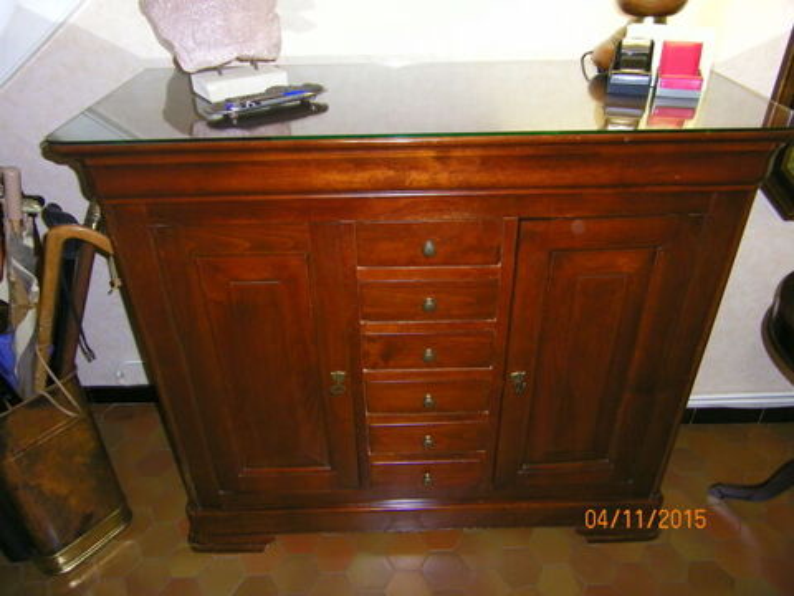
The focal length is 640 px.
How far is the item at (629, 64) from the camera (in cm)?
122.2
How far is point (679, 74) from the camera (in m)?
1.164
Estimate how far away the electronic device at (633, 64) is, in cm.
122.2
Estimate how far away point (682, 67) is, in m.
1.164
